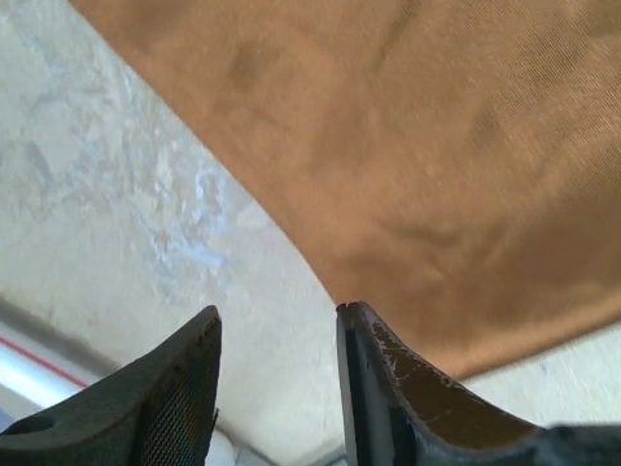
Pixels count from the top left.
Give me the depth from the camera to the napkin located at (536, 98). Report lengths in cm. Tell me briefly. Around 15.9 centimetres.
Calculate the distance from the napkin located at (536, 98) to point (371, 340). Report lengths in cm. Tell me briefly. Somewhere around 9.3 centimetres.
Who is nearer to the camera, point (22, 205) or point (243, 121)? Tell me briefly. Point (243, 121), I think.
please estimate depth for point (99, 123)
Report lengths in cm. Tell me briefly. 21.2 centimetres or so.
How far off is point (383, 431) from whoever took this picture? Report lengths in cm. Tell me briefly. 8.3 centimetres or so.
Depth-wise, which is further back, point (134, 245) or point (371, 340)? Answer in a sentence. Point (134, 245) is deeper.
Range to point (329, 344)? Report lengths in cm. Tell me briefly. Roughly 23.8 centimetres.
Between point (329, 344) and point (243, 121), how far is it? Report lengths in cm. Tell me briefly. Estimated: 10.2 centimetres.
